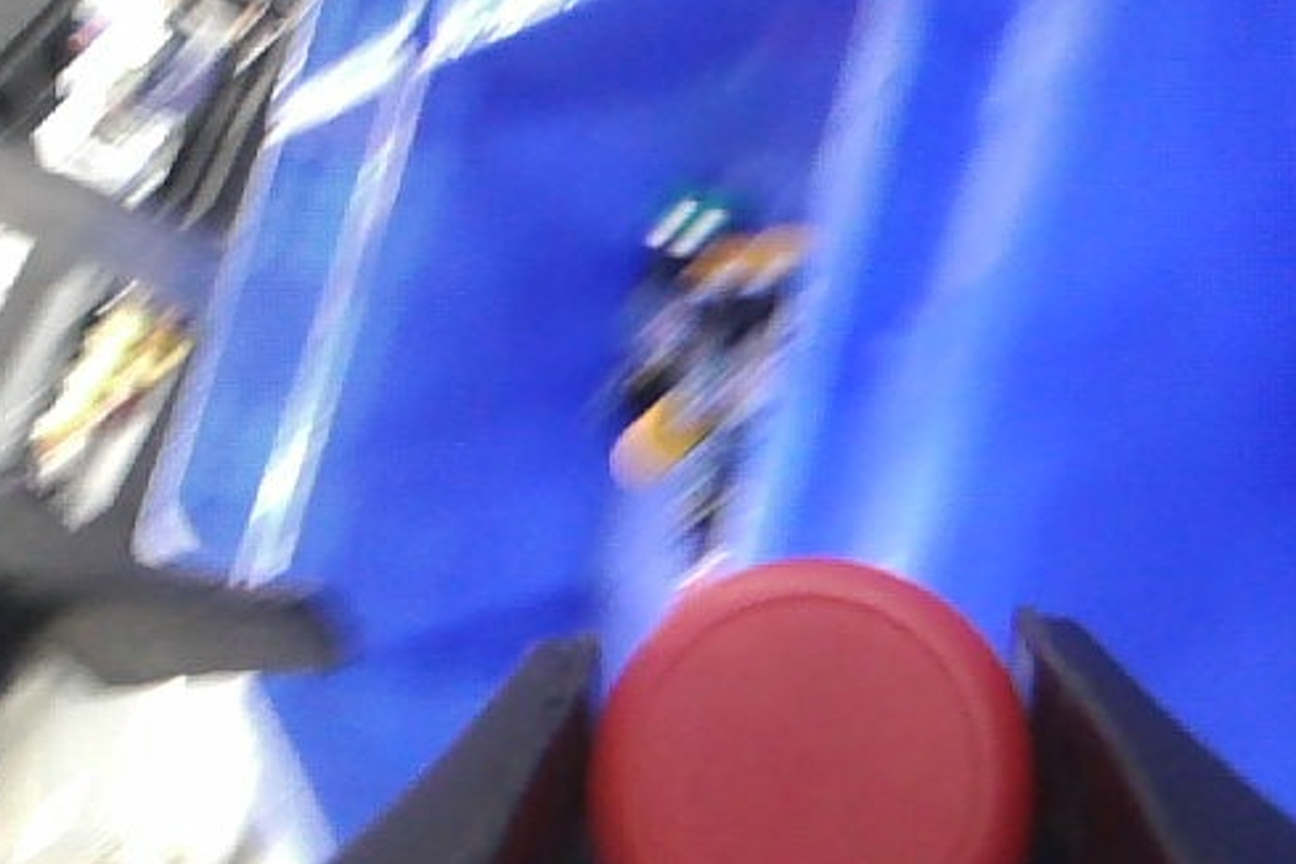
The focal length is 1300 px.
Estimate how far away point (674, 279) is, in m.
0.622
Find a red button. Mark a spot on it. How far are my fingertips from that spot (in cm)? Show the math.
Where the fingertips would meet: pixel (807, 726), depth ~ 11.7 cm
Red button: pixel (809, 772), depth ~ 9.9 cm
Forward = object depth - fingertip depth = 9.9 - 11.7 = -1.8 cm
Right of the fingertips ~ 0.0 cm
Down from the fingertips ~ -0.1 cm
Total distance = sqrt(forward**2 + right**2 + down**2) = sqrt((-1.8)**2 + 0.0**2 + (-0.1)**2) = 1.8 cm
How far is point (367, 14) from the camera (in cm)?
98.0
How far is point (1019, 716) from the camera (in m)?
0.103
